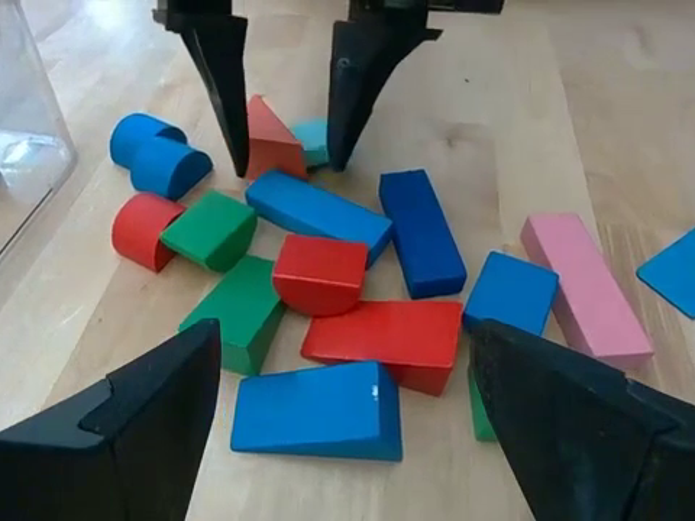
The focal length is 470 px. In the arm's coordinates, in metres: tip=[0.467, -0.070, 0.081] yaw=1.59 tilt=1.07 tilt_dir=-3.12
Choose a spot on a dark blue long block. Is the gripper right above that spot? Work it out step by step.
Dark blue long block: at (319, 411)
Spot straight below the gripper: (333, 451)
Offset right in the picture ≈ -0.004 m
Offset up in the picture ≈ 0.013 m
Picture right, in the arm's axes = (cos(yaw), sin(yaw)) = (cos(1.59), sin(1.59)) = (-0.019, 1.000)
Picture up, in the arm's axes = (-sin(yaw), cos(yaw)) = (-1.000, -0.019)
Move = offset right * picture right + offset up * picture up = -0.004 * (-0.019, 1.000) + 0.013 * (-1.000, -0.019) = (-0.013, -0.004) m
Target = tip + move = (0.467, -0.070) + (-0.013, -0.004) = (0.454, -0.074) m
Length of the move = sqrt((-0.013)^2 + (-0.004)^2) = 0.014 m
Lined up (within 0.02 m)? 0.014 < 0.02, so yes
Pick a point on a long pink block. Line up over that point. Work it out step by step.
Long pink block: at (600, 323)
Spot straight below the gripper: (333, 451)
Offset right in the picture ≈ 0.109 m
Offset up in the picture ≈ 0.047 m
Picture right, in the arm's axes = (cos(yaw), sin(yaw)) = (cos(1.59), sin(1.59)) = (-0.019, 1.000)
Picture up, in the arm's axes = (-sin(yaw), cos(yaw)) = (-1.000, -0.019)
Move = offset right * picture right + offset up * picture up = 0.109 * (-0.019, 1.000) + 0.047 * (-1.000, -0.019) = (-0.049, 0.108) m
Target = tip + move = (0.467, -0.070) + (-0.049, 0.108) = (0.418, 0.038) m
Length of the move = sqrt((-0.049)^2 + 0.108^2) = 0.119 m
Lined up to begin with (within 0.02 m)? 0.119 >= 0.02, so no
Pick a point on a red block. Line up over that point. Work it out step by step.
Red block: at (400, 333)
Spot straight below the gripper: (333, 451)
Offset right in the picture ≈ 0.029 m
Offset up in the picture ≈ 0.042 m
Picture right, in the arm's axes = (cos(yaw), sin(yaw)) = (cos(1.59), sin(1.59)) = (-0.019, 1.000)
Picture up, in the arm's axes = (-sin(yaw), cos(yaw)) = (-1.000, -0.019)
Move = offset right * picture right + offset up * picture up = 0.029 * (-0.019, 1.000) + 0.042 * (-1.000, -0.019) = (-0.043, 0.028) m
Target = tip + move = (0.467, -0.070) + (-0.043, 0.028) = (0.424, -0.042) m
Length of the move = sqrt((-0.043)^2 + 0.028^2) = 0.051 m
Lined up to begin with (within 0.02 m)? 0.051 >= 0.02, so no
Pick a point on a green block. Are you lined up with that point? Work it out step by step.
Green block: at (210, 233)
Spot straight below the gripper: (333, 451)
Offset right in the picture ≈ -0.052 m
Offset up in the picture ≈ 0.099 m
Picture right, in the arm's axes = (cos(yaw), sin(yaw)) = (cos(1.59), sin(1.59)) = (-0.019, 1.000)
Picture up, in the arm's axes = (-sin(yaw), cos(yaw)) = (-1.000, -0.019)
Move = offset right * picture right + offset up * picture up = -0.052 * (-0.019, 1.000) + 0.099 * (-1.000, -0.019) = (-0.098, -0.054) m
Target = tip + move = (0.467, -0.070) + (-0.098, -0.054) = (0.369, -0.124) m
Length of the move = sqrt((-0.098)^2 + (-0.054)^2) = 0.112 m
Lined up (within 0.02 m)? 0.112 >= 0.02, so no
